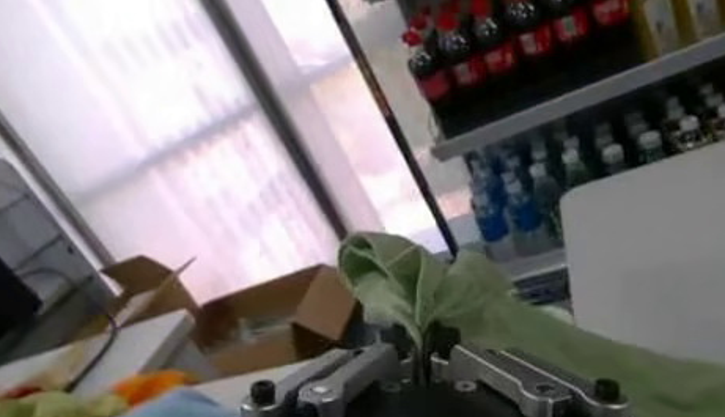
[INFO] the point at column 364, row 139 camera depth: 75.3 in
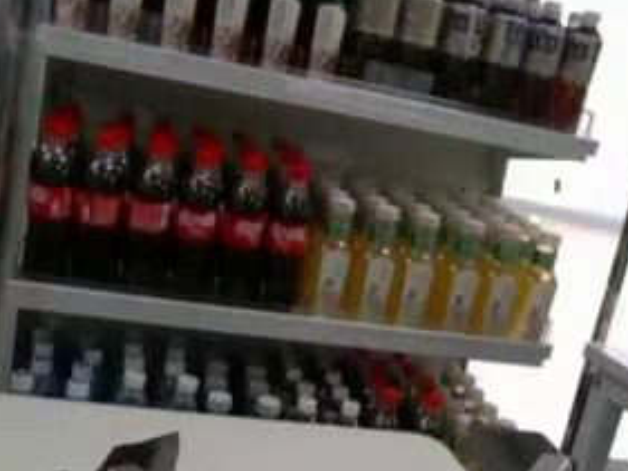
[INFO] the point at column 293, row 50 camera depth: 45.5 in
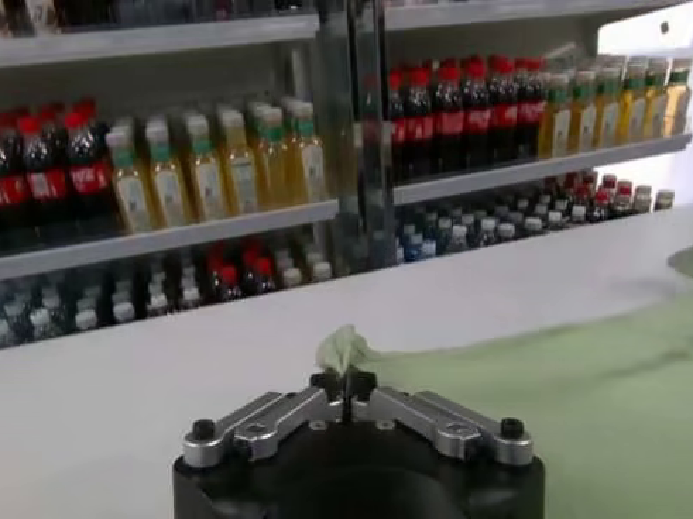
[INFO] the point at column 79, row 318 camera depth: 35.5 in
